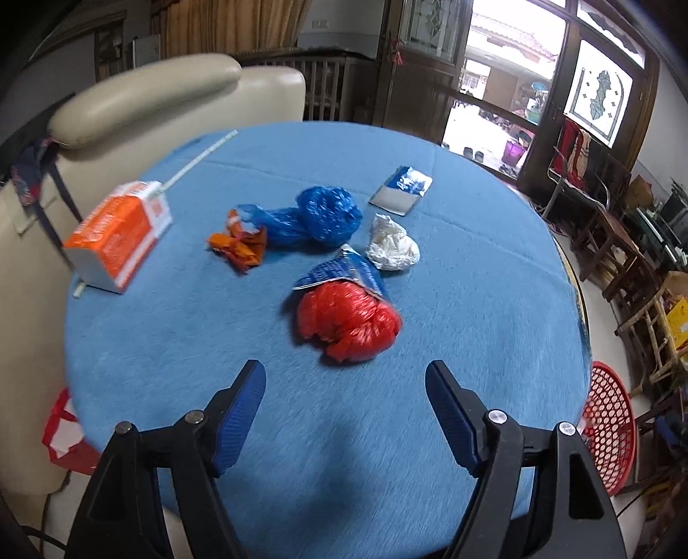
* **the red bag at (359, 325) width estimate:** 75 mm.
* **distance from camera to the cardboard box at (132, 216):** 214 mm.
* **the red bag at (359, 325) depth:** 187 mm.
